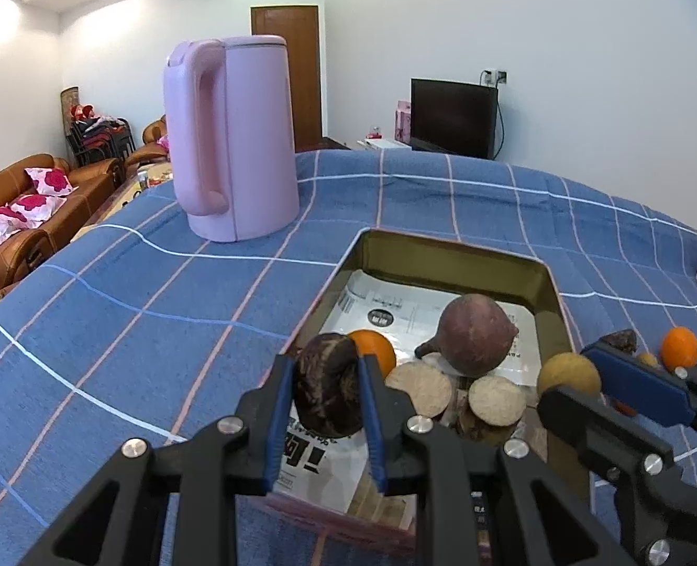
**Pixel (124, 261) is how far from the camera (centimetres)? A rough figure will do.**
26 cm

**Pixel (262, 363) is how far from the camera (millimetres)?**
188 mm

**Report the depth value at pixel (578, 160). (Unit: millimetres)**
1069 mm

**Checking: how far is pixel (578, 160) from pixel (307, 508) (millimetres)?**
1554 mm

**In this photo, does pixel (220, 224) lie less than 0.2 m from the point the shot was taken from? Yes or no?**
no

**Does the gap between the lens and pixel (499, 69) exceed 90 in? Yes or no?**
no

